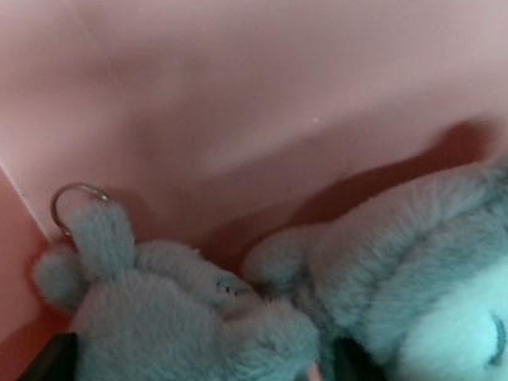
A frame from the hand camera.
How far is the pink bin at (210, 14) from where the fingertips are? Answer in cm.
10.8 cm

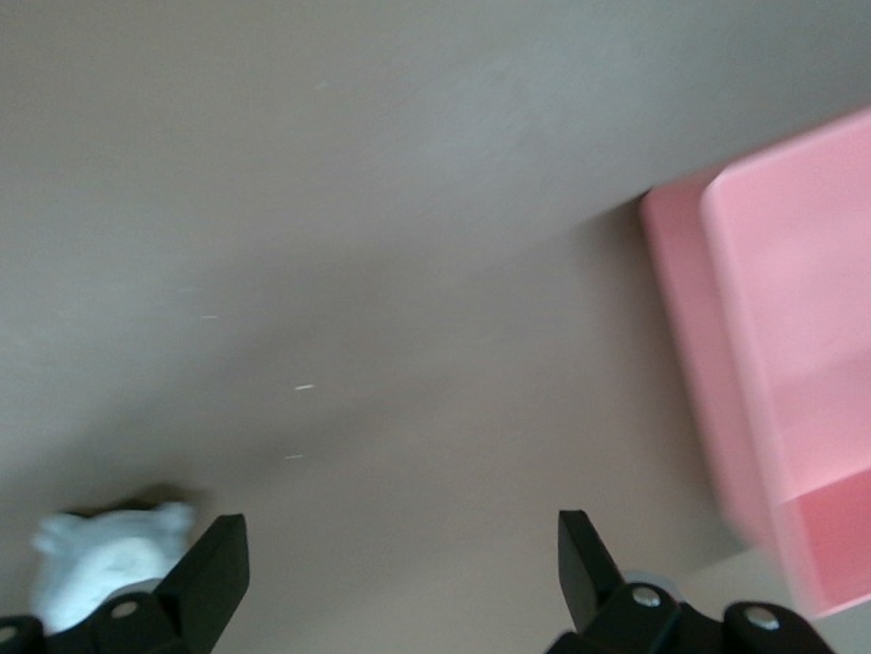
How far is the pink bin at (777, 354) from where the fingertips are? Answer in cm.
39.0 cm

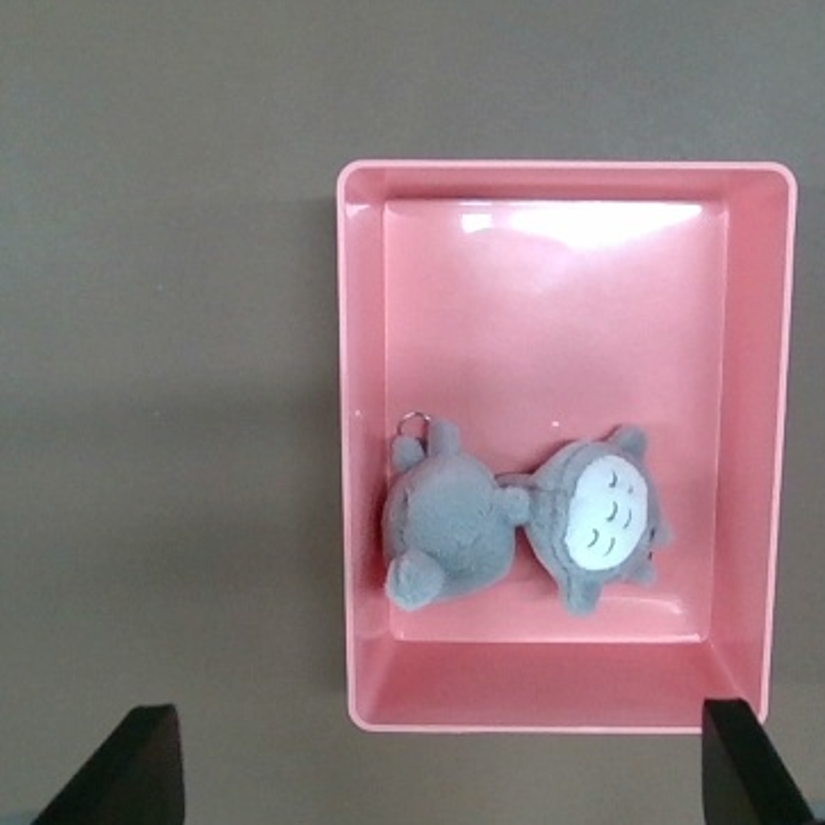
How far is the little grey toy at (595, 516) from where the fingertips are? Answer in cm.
35.7 cm

